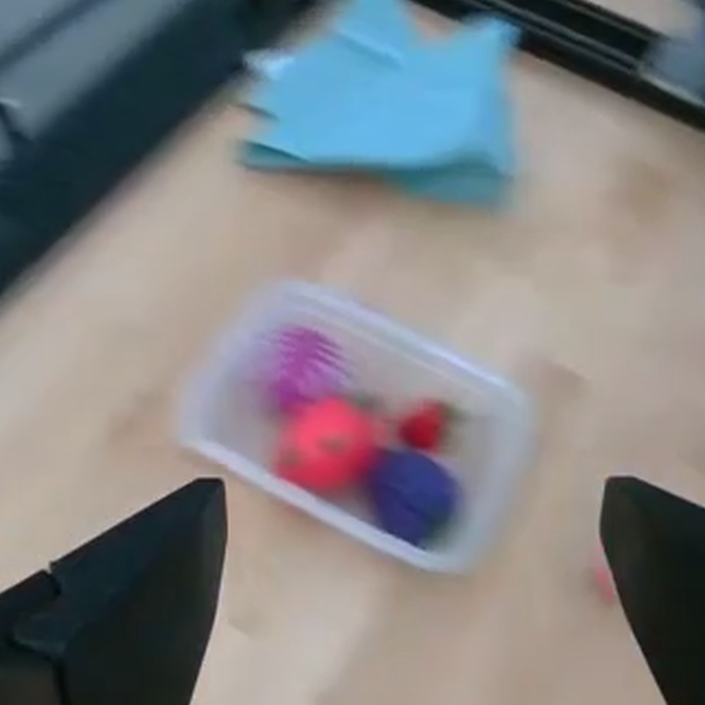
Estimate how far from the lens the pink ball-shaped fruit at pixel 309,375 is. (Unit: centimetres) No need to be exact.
41

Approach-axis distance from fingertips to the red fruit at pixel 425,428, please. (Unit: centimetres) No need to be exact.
29

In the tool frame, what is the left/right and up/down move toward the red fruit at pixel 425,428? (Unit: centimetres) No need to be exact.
3 right, 11 down

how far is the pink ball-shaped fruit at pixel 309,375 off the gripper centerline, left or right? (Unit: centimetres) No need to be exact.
4 left

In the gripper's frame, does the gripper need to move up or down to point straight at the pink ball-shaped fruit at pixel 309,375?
down

